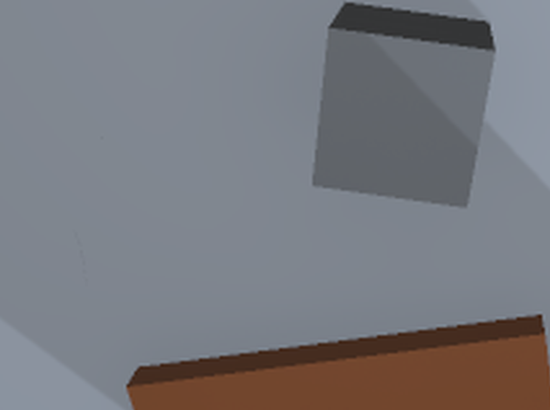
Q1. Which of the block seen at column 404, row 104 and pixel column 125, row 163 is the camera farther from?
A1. pixel column 125, row 163

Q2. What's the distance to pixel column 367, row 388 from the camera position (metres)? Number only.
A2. 0.225

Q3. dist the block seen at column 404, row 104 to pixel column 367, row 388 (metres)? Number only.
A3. 0.078

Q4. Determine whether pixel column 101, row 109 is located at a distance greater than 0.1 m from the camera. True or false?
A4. True

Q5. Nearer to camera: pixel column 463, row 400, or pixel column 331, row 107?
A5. pixel column 331, row 107

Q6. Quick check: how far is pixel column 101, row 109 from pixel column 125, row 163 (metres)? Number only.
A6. 0.013

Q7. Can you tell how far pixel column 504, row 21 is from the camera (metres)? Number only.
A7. 0.201

